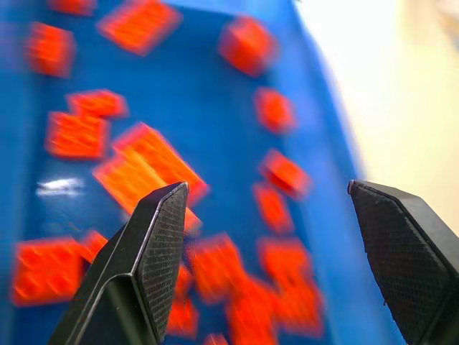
Can you estimate how wide the orange brick at <280, 170> actually is? Tell me briefly.
22 millimetres, roughly.
Length of the orange brick at <280, 170>? Answer in a sentence.
I'd say 38 millimetres.
